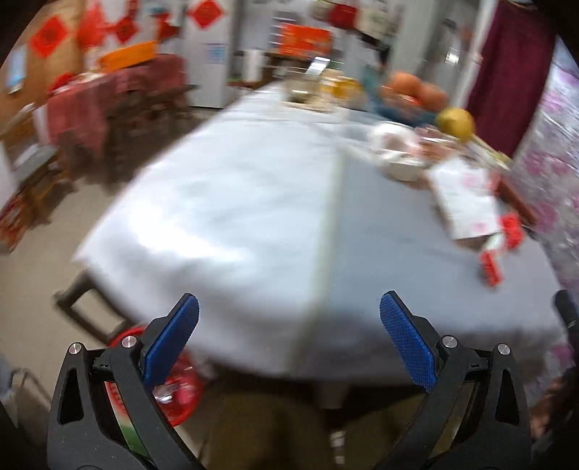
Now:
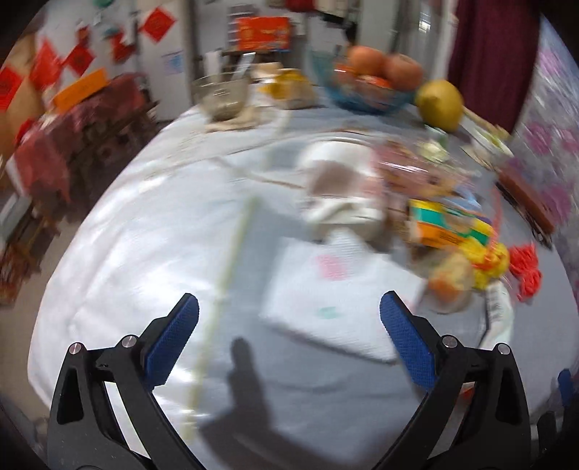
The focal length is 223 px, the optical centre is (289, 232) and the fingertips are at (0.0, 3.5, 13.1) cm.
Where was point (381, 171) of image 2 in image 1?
[421, 144]
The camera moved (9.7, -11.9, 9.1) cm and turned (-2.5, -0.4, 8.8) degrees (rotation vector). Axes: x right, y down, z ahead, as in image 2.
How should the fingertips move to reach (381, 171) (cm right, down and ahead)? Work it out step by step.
Same point in image 1: (421, 144)
Lens distortion: too large to triangulate
Estimated depth ≈ 17.7 cm
Right of the camera ≈ 7.9 cm
Down from the camera ≈ -5.3 cm
From the fingertips = (right, down, depth) - fingertips = (7.9, -5.3, 17.7) - (0.0, 3.5, 13.1) = (7.9, -8.8, 4.6) cm
Between the fingers? no
